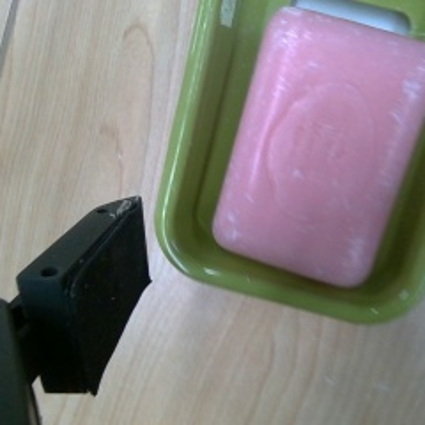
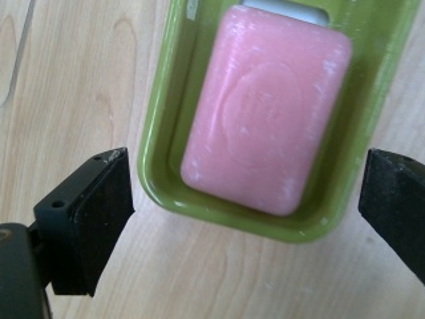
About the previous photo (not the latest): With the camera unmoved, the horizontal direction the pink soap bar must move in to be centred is left.
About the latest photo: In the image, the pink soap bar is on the right.
